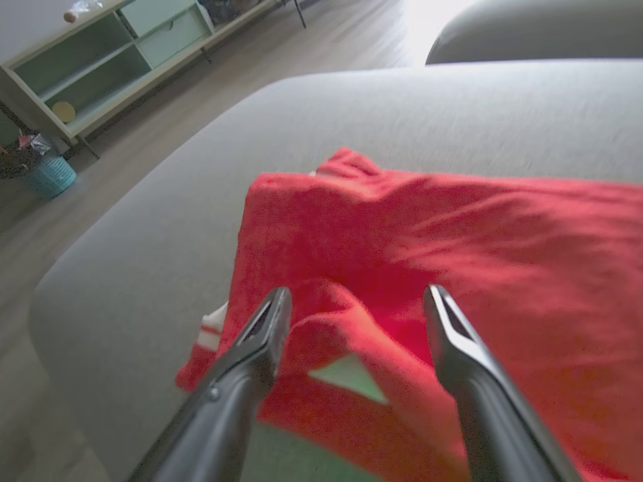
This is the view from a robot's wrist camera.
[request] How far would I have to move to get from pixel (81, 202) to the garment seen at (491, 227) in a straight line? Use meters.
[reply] 1.775 m
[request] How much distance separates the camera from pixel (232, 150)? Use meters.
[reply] 0.395 m
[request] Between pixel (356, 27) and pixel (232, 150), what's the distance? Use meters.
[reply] 1.745 m
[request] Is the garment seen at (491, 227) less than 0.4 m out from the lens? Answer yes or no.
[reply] Yes
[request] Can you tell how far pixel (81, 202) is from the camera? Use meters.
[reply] 1.517 m
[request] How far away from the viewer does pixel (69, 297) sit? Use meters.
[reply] 0.345 m
